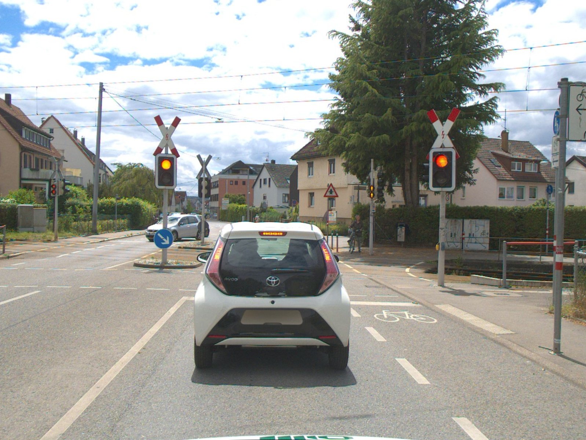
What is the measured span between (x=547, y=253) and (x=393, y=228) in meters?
6.99

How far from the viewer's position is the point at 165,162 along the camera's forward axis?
17718 millimetres

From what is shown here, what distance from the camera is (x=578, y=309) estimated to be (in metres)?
9.35

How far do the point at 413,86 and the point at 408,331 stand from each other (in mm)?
21334

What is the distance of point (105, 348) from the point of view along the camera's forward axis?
6.87 metres

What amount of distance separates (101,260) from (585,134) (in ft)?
55.7

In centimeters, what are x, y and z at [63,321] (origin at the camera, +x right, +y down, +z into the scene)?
(-336, 142, 858)

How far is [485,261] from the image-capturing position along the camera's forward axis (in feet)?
78.4

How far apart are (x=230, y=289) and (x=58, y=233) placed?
1111 inches

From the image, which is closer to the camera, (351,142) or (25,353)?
(25,353)

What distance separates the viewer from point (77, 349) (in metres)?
6.72

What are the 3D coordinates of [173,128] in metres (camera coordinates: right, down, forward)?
(-3.67, -2.67, 18.03)

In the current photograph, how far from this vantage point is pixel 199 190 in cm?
3062

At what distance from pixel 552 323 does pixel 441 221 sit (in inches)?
775

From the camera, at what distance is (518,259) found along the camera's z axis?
957 inches

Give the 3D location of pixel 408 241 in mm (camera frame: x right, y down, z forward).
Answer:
(5693, 996, 29245)

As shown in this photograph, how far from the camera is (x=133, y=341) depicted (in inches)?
285

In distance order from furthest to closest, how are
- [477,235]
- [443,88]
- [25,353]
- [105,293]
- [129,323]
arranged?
[477,235], [443,88], [105,293], [129,323], [25,353]

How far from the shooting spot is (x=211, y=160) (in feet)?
100

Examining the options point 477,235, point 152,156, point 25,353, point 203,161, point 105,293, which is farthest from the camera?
point 203,161

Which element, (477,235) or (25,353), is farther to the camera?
(477,235)

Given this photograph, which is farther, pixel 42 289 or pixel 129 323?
pixel 42 289

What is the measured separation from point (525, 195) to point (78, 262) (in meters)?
52.5
